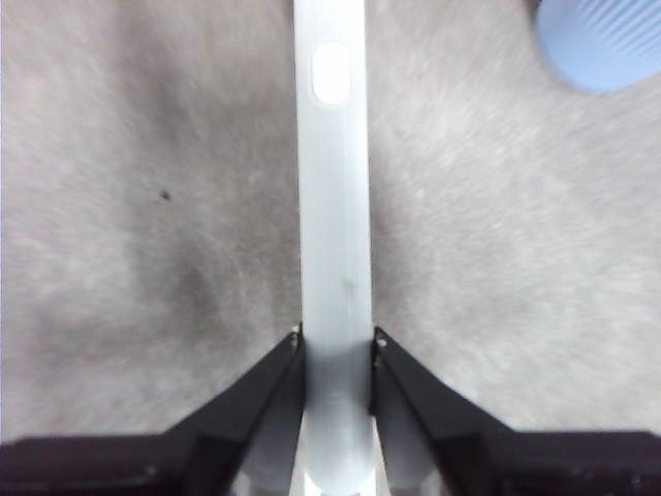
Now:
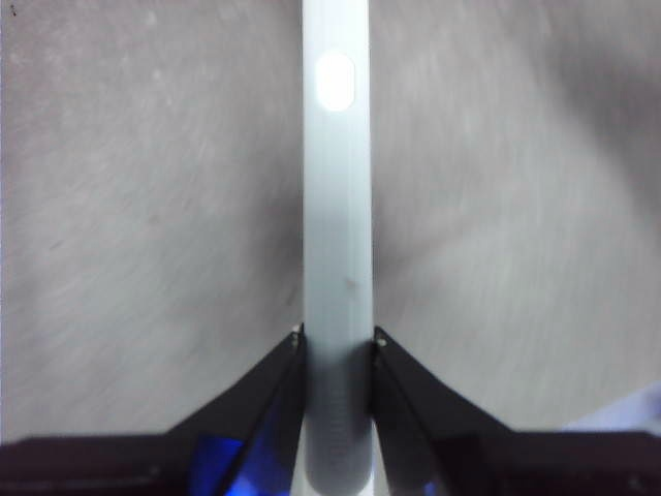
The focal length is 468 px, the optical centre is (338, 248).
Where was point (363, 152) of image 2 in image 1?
moved
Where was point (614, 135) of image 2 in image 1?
out of view
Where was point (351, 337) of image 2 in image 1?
moved
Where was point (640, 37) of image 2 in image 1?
out of view
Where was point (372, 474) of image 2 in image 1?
moved
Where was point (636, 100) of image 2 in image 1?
out of view
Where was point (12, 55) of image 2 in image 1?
out of view
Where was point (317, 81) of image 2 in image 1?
moved
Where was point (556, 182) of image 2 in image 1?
[596, 230]
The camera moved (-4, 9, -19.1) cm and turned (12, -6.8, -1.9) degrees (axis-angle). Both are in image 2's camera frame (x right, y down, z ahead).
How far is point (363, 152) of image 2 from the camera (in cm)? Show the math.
Same point in image 1: it moved, so can't triangulate
Estimated depth: about 11.6 cm
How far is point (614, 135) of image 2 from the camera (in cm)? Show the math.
Same point in image 1: out of view, so can't triangulate
Estimated depth: about 39.1 cm
